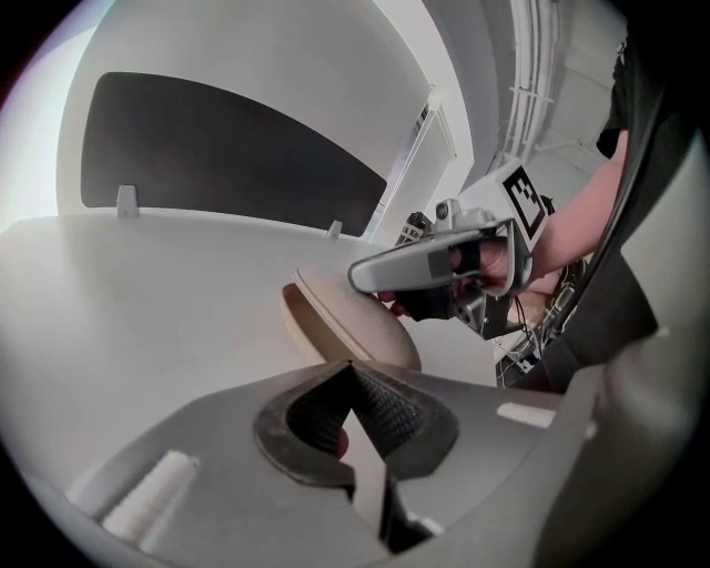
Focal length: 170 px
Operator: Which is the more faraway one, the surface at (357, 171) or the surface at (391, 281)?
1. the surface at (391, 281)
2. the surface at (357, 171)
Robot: 2. the surface at (357, 171)
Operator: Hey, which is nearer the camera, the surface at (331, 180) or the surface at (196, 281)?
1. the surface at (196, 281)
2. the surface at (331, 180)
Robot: 1. the surface at (196, 281)
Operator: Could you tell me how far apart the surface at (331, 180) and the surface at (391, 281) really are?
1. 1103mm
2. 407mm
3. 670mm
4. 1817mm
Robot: 2. 407mm
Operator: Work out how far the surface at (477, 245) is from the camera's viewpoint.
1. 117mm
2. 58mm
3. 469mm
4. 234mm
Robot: 1. 117mm
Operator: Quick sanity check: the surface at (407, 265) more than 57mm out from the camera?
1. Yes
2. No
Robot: 1. Yes
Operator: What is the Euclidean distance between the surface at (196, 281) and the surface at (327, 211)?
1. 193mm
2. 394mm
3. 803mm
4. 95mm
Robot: 2. 394mm
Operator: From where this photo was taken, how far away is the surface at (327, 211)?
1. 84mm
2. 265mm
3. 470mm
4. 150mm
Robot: 3. 470mm
